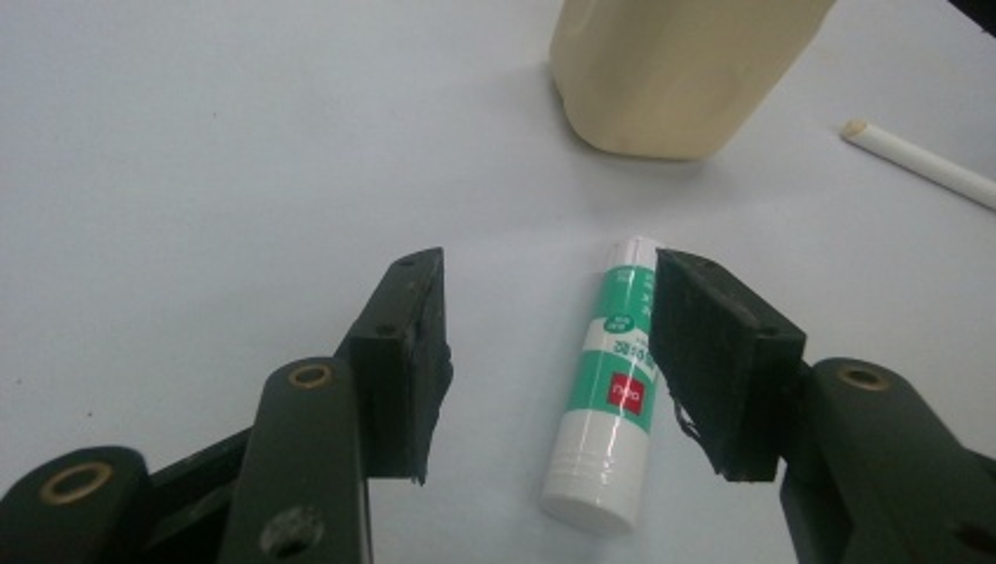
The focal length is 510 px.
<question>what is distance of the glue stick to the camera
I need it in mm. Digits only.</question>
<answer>133</answer>
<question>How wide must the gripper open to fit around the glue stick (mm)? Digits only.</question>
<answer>22</answer>
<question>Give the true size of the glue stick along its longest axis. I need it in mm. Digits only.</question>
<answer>96</answer>
